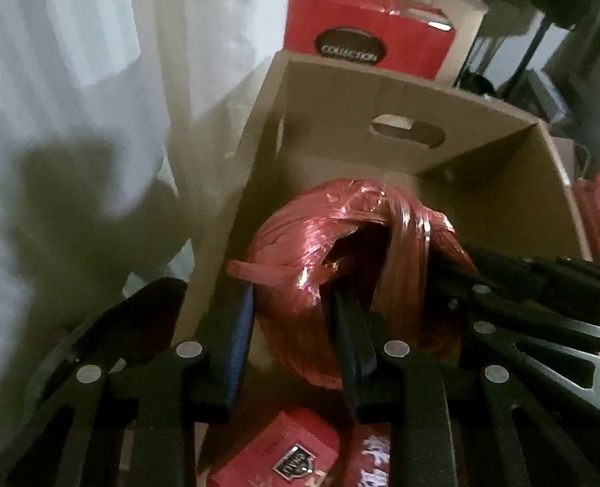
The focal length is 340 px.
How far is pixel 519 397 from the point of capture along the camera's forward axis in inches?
2.40

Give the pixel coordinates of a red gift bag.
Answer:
(364, 31)

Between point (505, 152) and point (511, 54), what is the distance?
90.6 cm

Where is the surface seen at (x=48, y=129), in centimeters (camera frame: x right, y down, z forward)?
(-18.4, -7.7, 18.3)

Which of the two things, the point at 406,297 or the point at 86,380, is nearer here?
the point at 86,380

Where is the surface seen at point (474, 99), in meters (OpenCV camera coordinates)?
(0.144, -0.112, 0.228)

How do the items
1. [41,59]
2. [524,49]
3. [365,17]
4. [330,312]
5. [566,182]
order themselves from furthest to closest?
[524,49] → [365,17] → [566,182] → [41,59] → [330,312]

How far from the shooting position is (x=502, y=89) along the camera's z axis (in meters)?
0.885

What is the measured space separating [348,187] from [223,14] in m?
0.168

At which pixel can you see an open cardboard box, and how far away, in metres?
(483,134), 0.254 metres

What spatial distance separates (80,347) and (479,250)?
434 mm

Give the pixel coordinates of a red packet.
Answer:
(272, 465)

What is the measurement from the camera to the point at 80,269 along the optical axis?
0.310 metres

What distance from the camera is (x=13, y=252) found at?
0.210m

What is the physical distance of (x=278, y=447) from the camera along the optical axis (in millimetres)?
150

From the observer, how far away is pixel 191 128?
301 mm

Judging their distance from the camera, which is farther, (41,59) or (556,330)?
(41,59)

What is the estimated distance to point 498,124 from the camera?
0.240 meters

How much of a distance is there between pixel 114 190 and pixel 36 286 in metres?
0.133

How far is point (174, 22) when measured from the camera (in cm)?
20.2

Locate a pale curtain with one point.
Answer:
(22, 13)
